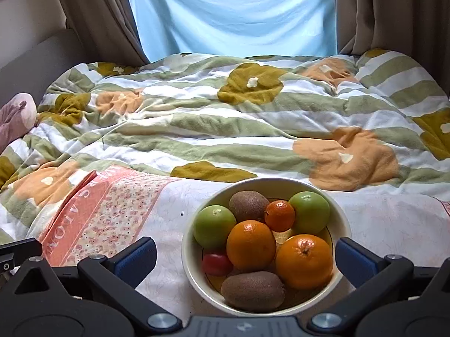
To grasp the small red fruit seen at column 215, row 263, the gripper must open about 1.4 in.
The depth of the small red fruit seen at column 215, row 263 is 12.3 in.
